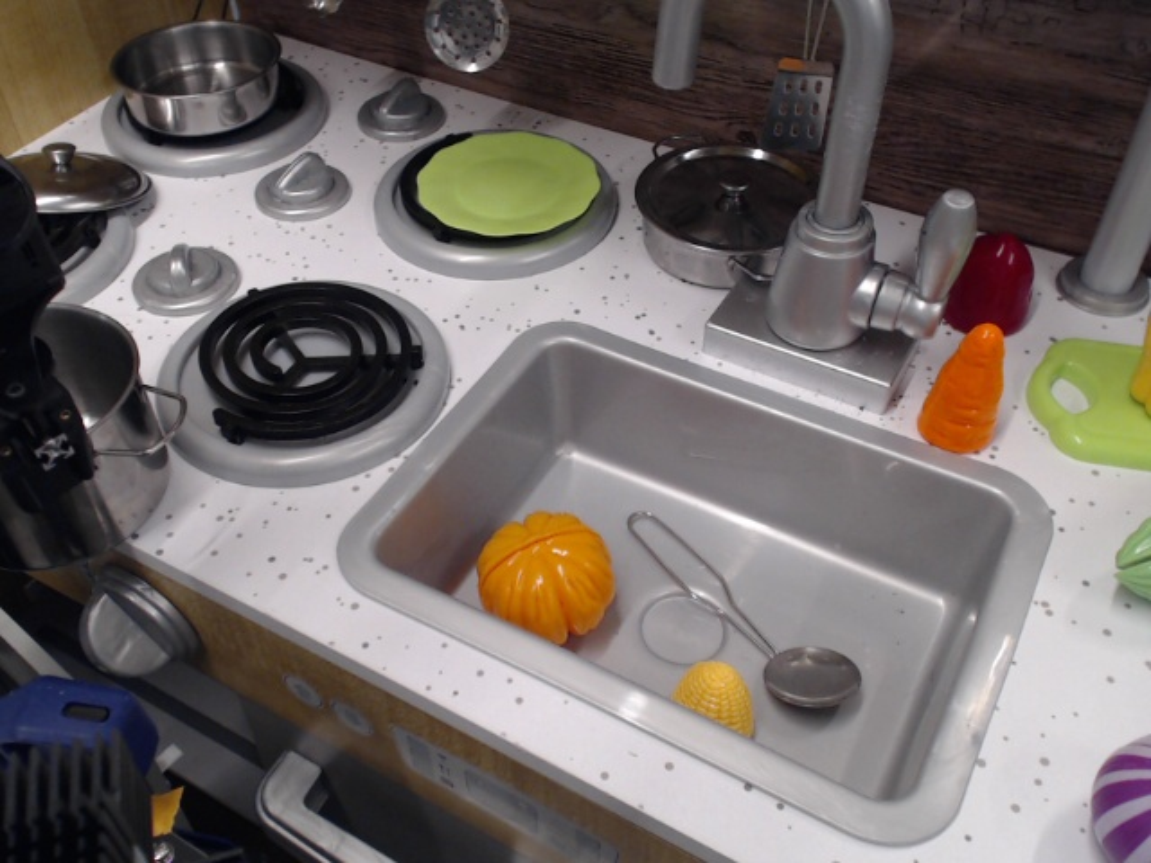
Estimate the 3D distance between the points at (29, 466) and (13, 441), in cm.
1.3
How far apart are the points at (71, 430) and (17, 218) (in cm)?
6.6
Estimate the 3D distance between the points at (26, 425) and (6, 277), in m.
0.044
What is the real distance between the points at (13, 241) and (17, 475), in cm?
7.1
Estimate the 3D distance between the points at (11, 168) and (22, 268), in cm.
3.1
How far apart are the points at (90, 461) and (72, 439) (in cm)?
1.7
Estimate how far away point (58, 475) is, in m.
0.360
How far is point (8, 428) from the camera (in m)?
0.323
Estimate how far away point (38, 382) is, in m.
0.315
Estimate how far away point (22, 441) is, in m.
0.329
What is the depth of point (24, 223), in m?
0.321
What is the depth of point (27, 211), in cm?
32.0
